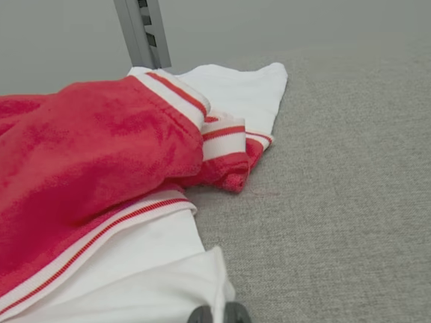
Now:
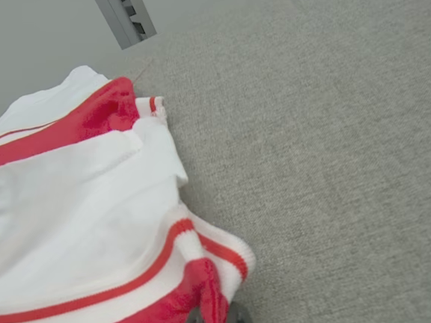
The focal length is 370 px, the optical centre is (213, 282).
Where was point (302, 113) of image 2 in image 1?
[300, 205]
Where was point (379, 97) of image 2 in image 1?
[371, 210]
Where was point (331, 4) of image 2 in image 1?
[342, 99]
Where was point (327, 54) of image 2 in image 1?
[331, 151]
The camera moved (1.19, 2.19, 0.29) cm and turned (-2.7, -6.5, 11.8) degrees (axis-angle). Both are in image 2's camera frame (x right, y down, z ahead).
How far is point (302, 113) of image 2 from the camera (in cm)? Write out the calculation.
Same point in image 1: (300, 205)
Lens distortion: small
With the camera's turn undone = (300, 205) rotated by (2.7, 6.5, -11.8) degrees = (326, 163)
Shift in y = 163 - 113 = 50 px
Pixels from centre = 163 - 282 = -119 px
Depth = (focal length · move down - pixels from centre · move ahead) / shift = (370 · 2.19 - (-119) · 0.29) / 50 = (810.3 - (-34.51)) / 50 = 844.81 / 50 = 16.9 cm
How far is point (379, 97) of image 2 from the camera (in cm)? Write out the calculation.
Same point in image 1: (371, 210)
Lens distortion: small
With the camera's turn undone = (371, 210) rotated by (2.7, 6.5, -11.8) degrees = (404, 150)
Shift in y = 150 - 97 = 53 px
Pixels from centre = 150 - 282 = -132 px
Depth = (focal length · move down - pixels from centre · move ahead) / shift = (370 · 2.19 - (-132) · 0.29) / 53 = (810.3 - (-38.28)) / 53 = 848.58 / 53 = 16.0 cm
